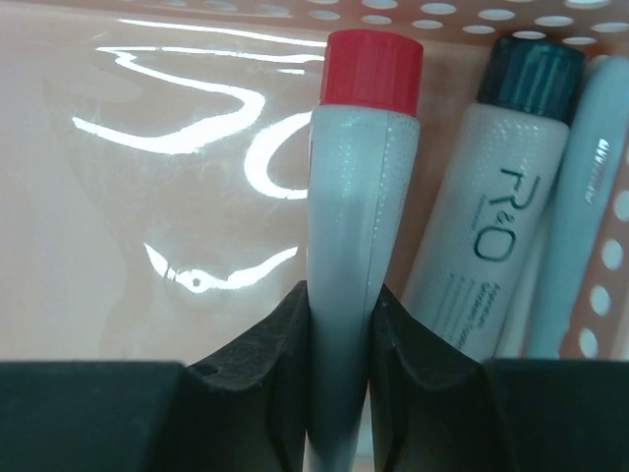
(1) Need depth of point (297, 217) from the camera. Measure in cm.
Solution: about 16.0 cm
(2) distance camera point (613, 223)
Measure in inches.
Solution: about 4.6 in
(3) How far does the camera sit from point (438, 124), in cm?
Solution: about 14.3 cm
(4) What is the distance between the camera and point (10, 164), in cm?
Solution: about 16.5 cm
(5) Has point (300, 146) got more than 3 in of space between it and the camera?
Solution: yes
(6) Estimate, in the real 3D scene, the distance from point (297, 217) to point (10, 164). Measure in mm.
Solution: about 107 mm
